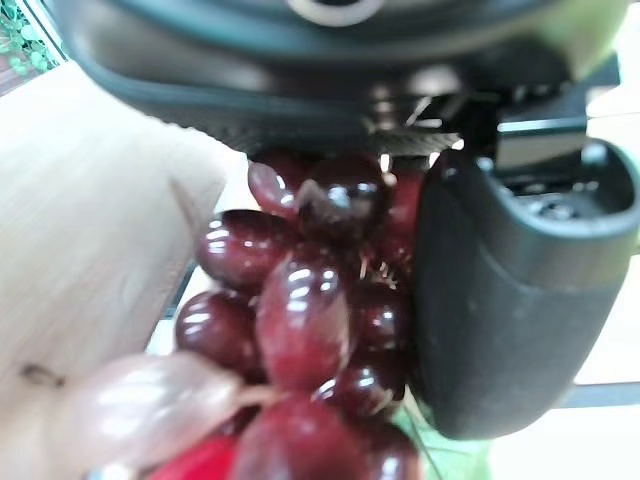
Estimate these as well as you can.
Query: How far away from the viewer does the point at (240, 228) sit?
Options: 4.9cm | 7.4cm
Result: 7.4cm
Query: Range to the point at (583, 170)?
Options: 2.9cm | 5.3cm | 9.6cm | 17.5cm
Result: 5.3cm
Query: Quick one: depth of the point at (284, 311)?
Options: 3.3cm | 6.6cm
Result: 6.6cm
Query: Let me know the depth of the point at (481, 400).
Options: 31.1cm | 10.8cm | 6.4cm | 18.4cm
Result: 6.4cm
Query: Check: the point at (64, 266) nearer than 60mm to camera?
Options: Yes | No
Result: No
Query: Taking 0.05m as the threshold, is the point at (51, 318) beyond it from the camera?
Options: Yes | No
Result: Yes
